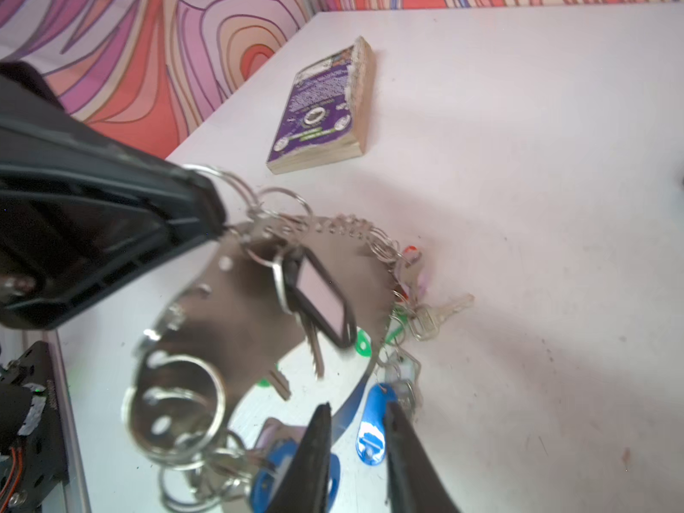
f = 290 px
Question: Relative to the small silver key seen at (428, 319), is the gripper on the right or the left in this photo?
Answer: left

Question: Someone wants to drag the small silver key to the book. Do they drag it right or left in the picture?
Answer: left

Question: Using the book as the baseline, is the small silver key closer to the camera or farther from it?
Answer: closer

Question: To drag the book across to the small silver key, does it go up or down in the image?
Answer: down

